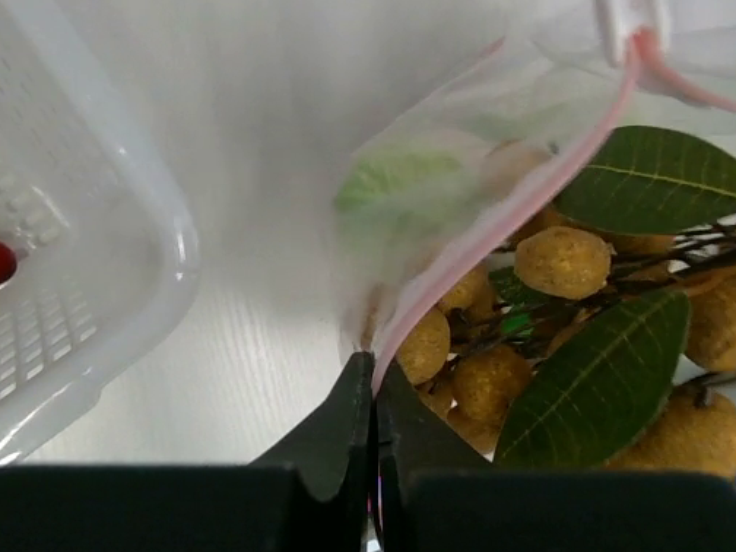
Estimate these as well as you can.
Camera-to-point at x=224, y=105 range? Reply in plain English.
The estimated depth of the point at x=224, y=105 from the camera is 29.6 centimetres.
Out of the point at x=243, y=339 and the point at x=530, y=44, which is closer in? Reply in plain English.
Of the point at x=243, y=339 and the point at x=530, y=44, the lower depth value goes to the point at x=243, y=339.
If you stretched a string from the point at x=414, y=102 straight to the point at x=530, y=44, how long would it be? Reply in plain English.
Straight-line distance, the point at x=414, y=102 to the point at x=530, y=44: 9.3 centimetres.
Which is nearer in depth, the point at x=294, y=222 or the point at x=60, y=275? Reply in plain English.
Depth-wise, of the point at x=294, y=222 and the point at x=60, y=275, the nearer is the point at x=60, y=275.
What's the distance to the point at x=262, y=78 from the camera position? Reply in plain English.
From where the picture was taken, the point at x=262, y=78 is about 30.2 centimetres away.
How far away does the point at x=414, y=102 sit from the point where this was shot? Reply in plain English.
Looking through the camera, the point at x=414, y=102 is about 33.8 centimetres away.
